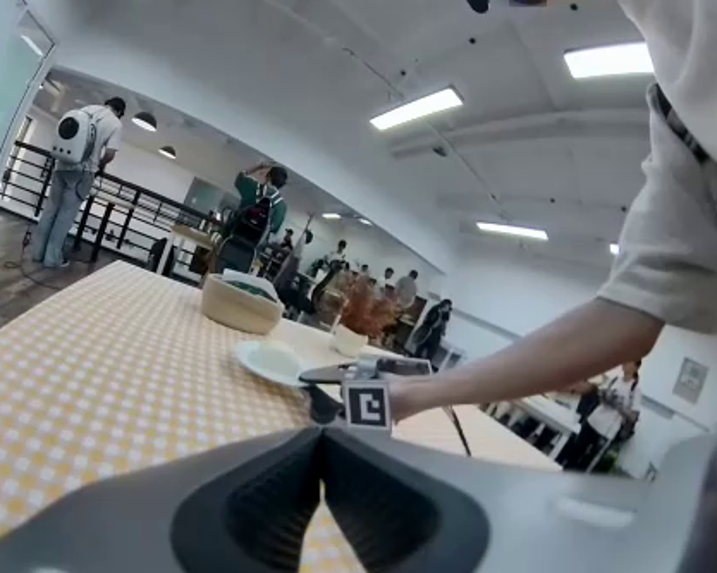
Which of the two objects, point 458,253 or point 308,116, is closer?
point 308,116

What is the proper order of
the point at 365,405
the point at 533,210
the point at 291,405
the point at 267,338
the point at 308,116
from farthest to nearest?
1. the point at 533,210
2. the point at 308,116
3. the point at 267,338
4. the point at 291,405
5. the point at 365,405

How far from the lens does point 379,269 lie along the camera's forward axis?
222.34 inches

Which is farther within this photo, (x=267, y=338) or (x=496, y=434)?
(x=496, y=434)

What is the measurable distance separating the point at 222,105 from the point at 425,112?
8.267 ft

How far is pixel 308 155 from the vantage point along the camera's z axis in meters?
3.599

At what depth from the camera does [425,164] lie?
4.277 meters

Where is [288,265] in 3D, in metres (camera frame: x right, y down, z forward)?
(-0.947, -0.287, 3.419)

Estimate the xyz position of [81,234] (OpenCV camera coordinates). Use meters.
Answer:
(-2.964, -0.625, 1.857)

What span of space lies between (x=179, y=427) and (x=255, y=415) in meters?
0.103

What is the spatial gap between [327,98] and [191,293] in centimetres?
407.4

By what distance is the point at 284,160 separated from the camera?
3414 mm

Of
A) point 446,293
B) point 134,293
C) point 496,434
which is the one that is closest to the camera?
point 134,293

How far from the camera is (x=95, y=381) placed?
172 millimetres

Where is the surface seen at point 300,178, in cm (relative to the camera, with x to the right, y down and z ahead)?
(-84.7, -165.8, 372.2)

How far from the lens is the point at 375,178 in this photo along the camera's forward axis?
437.8 cm

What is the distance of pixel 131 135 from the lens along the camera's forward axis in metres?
3.868

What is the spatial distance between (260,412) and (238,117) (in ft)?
12.562

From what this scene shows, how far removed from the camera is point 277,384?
394 millimetres

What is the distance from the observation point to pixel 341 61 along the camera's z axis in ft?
9.027

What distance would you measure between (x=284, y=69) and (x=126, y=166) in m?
4.078

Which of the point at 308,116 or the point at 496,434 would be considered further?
the point at 308,116

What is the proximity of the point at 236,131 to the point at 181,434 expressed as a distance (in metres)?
3.797
